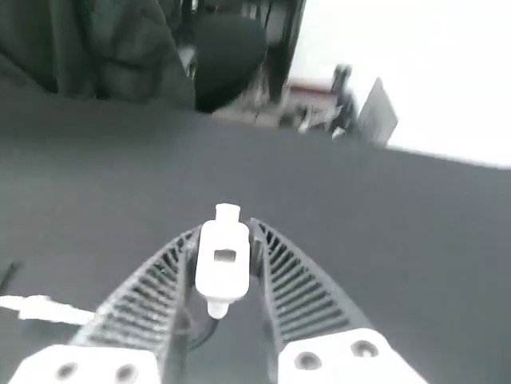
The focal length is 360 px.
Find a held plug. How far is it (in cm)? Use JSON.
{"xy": [219, 264], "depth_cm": 11.9}
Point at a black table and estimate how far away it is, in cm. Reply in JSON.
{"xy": [399, 232], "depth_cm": 33.7}
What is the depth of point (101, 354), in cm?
7.3
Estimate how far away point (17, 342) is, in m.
0.231
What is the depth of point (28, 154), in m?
0.346
